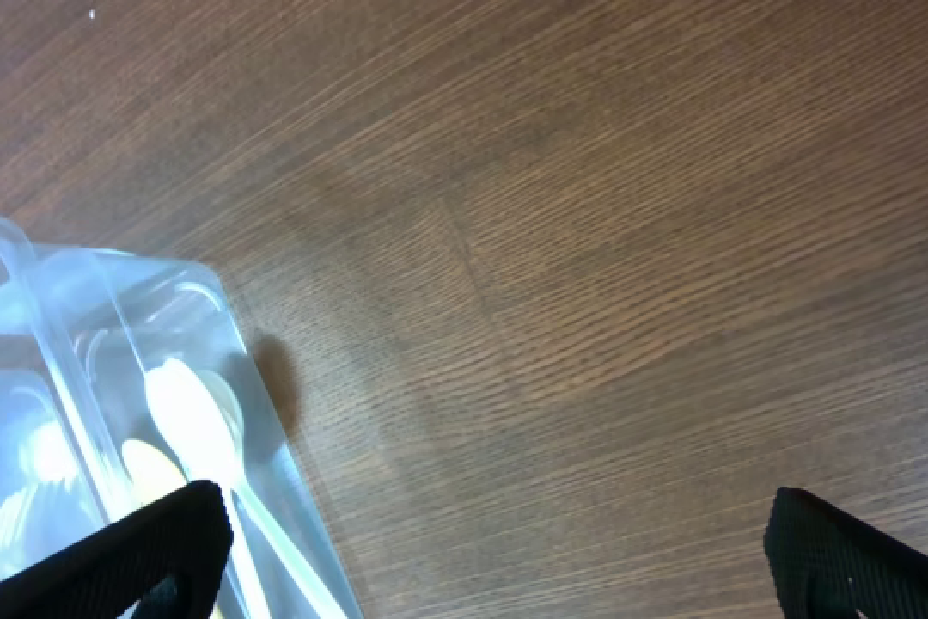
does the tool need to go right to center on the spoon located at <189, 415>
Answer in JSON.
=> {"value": false}
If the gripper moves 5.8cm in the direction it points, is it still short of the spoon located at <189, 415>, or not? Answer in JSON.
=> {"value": true}
